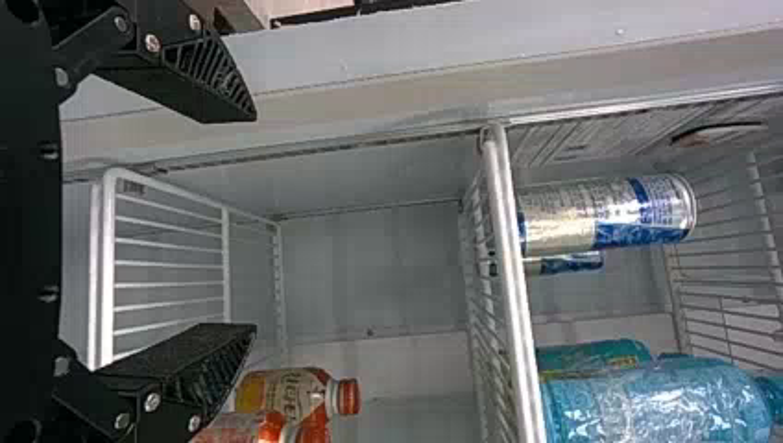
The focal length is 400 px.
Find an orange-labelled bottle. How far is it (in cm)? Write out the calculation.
Pixel: (298, 392)
Endpoints: (237, 396), (359, 396)
Span in pixels = 359 - 237 = 122 px
True span ≈ 13.2 cm
Depth = focal length * true span / span in pixels = 400 * 13.2 / 122 = 43.3 cm
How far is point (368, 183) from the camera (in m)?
0.442
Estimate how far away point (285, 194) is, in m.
0.460
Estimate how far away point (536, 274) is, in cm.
44.1
